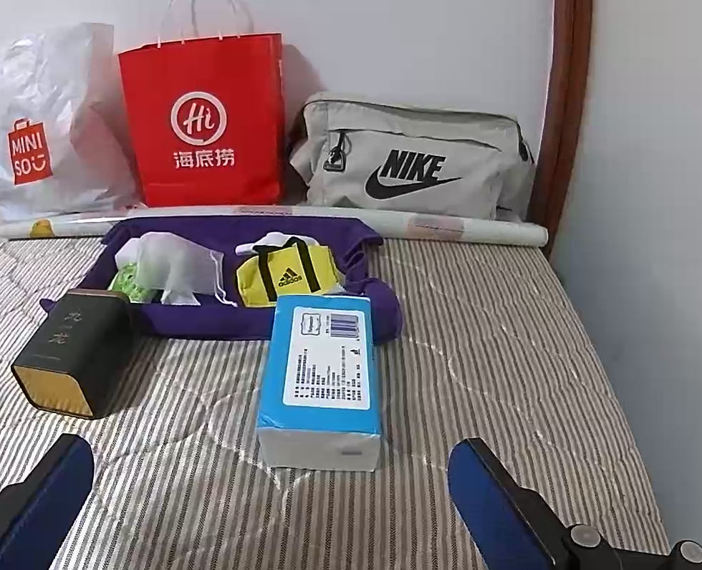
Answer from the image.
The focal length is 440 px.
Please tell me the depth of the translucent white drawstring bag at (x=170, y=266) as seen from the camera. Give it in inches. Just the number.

18.8

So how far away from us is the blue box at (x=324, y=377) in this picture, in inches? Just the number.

13.2

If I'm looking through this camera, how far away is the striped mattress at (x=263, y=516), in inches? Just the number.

11.5

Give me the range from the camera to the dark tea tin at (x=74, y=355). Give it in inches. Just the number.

12.6

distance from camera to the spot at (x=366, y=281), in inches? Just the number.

18.7

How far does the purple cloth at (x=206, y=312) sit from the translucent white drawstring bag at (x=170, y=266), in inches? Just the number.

3.8

